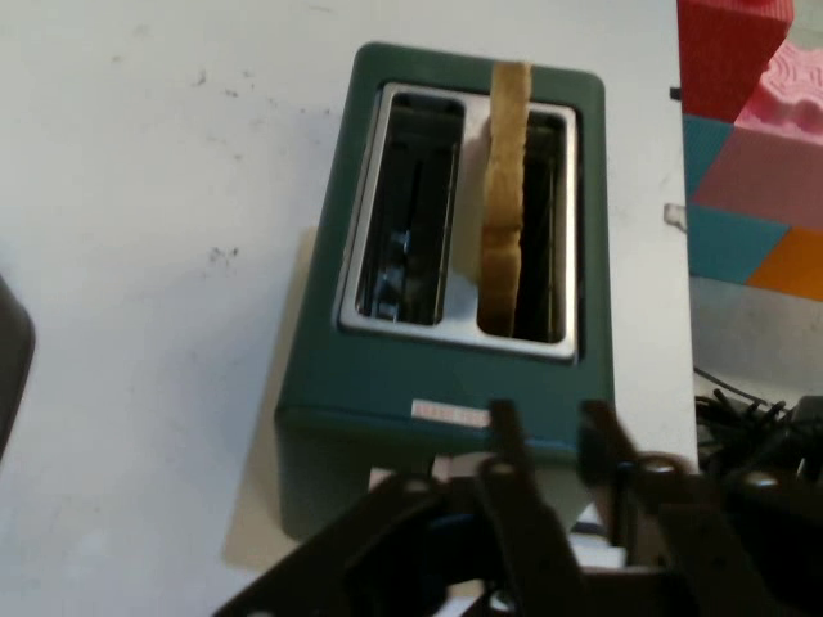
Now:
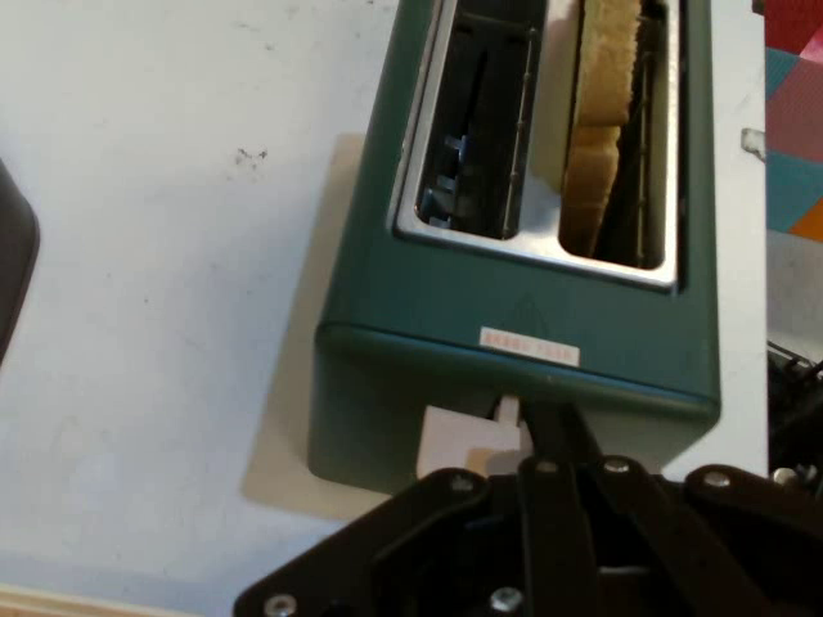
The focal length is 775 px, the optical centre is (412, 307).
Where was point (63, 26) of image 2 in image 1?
[52, 147]
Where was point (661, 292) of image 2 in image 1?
[564, 363]
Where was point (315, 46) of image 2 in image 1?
[279, 153]
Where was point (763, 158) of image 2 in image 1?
[684, 229]
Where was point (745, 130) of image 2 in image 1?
[667, 205]
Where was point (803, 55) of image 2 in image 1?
[737, 124]
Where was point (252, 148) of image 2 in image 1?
[225, 247]
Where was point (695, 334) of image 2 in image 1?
[591, 398]
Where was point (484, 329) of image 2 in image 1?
[415, 402]
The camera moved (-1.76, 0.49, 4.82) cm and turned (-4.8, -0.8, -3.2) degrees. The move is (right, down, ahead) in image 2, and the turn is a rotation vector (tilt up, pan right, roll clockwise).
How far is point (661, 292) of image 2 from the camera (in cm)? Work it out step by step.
Same point in image 1: (564, 363)
Lens distortion: small
Without the rotation = (564, 363) rotated by (4.8, 0.8, 3.2) degrees = (573, 307)
Shift in x = 573 - 661 = -88 px
Pixels from centre = 573 - 412 = 161 px
Depth = (focal length × move right - pixels from centre × move ahead) / shift = (775 × (-1.76) - 161 × 4.82) / (-88) = (-1364 - 776.02) / (-88) = -2140.02 / (-88) = 24.3 cm
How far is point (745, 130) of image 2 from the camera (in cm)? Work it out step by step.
Same point in image 1: (667, 205)
Lens distortion: small
Without the rotation = (667, 205) rotated by (4.8, 0.8, 3.2) degrees = (690, 153)
Shift in x = 690 - 745 = -55 px
Pixels from centre = 690 - 412 = 278 px
Depth = (focal length × move right - pixels from centre × move ahead) / shift = (775 × (-1.76) - 278 × 4.82) / (-55) = (-1364 - 1339.96) / (-55) = -2703.96 / (-55) = 49.2 cm
